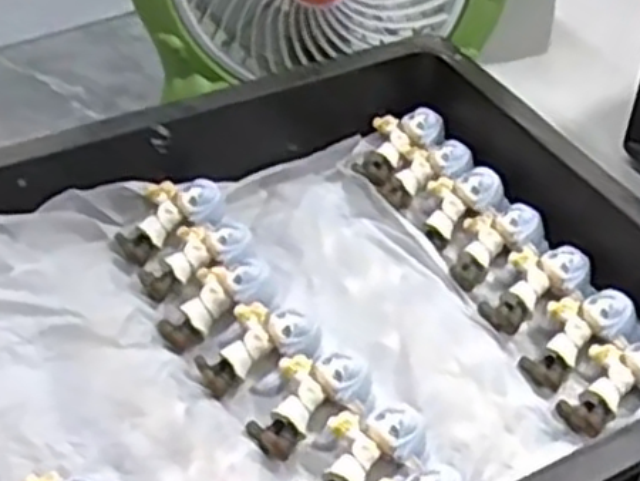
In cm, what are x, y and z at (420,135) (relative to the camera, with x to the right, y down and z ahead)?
(6.3, -6.5, 59.0)

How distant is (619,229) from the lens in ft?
1.631

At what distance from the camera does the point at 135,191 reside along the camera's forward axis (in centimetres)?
55.0

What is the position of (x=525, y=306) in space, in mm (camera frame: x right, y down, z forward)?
(108, 35, 491)

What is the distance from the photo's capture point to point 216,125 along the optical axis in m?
0.553

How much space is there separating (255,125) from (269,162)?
0.029 meters

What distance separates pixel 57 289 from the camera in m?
0.509

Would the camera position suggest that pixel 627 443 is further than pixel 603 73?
No

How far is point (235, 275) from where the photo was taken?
1.616ft

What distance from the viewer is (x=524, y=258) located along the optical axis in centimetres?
51.0

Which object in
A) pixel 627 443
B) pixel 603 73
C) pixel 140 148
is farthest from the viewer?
pixel 603 73

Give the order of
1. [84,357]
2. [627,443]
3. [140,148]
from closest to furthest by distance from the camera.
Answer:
[627,443] < [84,357] < [140,148]

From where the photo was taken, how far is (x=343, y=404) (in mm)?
442

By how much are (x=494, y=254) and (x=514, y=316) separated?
0.048 meters

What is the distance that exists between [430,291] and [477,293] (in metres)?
0.028

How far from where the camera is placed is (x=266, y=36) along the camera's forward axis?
24.10 inches

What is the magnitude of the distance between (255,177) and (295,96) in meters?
0.056

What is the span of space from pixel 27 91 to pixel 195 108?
0.270 metres

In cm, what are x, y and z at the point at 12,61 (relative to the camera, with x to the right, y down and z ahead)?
(-25.5, -14.8, 80.1)

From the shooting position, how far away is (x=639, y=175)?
2.161ft

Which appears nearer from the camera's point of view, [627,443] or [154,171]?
[627,443]

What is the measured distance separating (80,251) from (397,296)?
0.589ft
